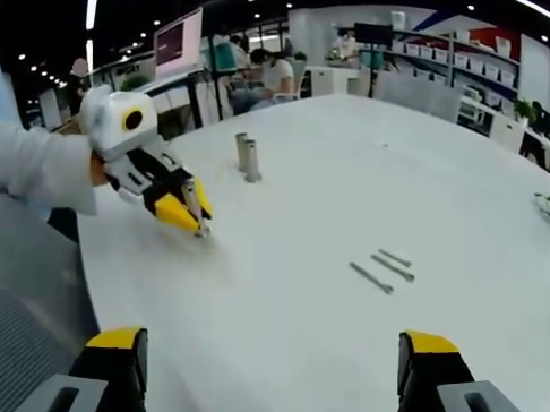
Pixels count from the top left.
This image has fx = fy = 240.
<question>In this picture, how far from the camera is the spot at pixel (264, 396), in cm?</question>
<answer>The spot at pixel (264, 396) sits about 13.0 centimetres away.</answer>
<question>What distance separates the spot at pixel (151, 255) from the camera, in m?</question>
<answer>Looks like 0.255 metres.</answer>
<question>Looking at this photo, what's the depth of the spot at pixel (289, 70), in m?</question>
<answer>Roughly 2.030 metres from the viewpoint.</answer>
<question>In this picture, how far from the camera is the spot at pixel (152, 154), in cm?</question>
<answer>The spot at pixel (152, 154) sits about 24.6 centimetres away.</answer>
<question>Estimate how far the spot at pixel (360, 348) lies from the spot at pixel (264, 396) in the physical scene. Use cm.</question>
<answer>The distance is about 8.4 centimetres.</answer>
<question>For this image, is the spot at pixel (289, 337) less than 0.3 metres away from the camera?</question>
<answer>Yes</answer>
